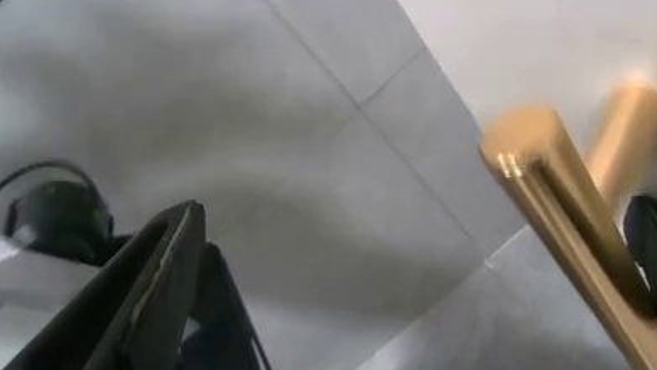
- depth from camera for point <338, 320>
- 887 millimeters
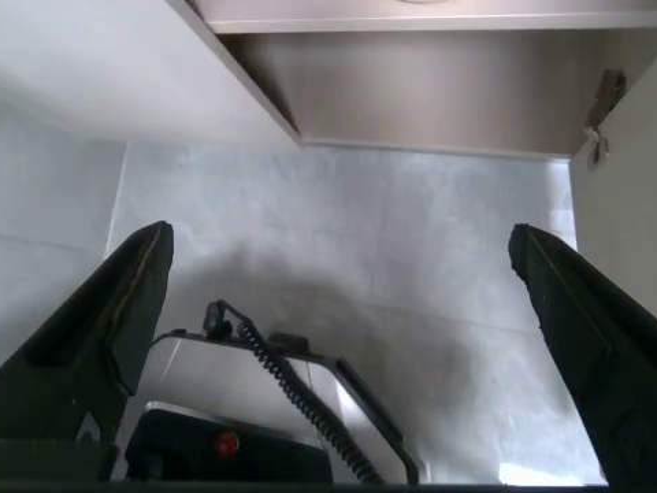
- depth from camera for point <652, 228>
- 371 millimeters
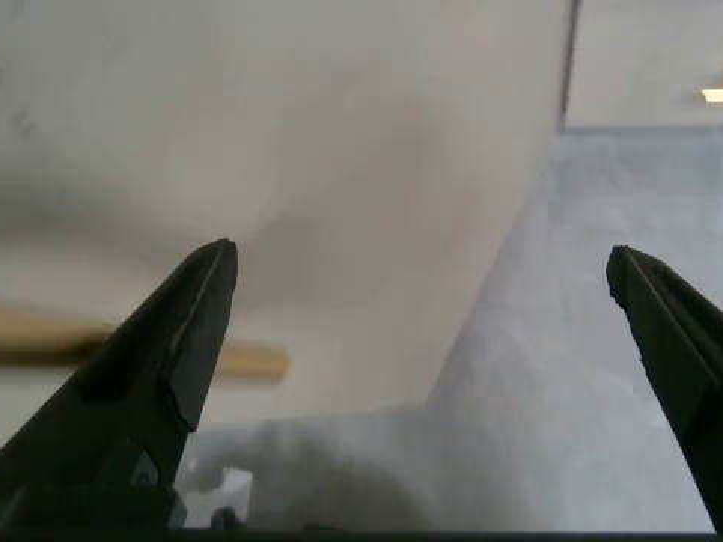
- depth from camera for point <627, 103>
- 548 millimeters
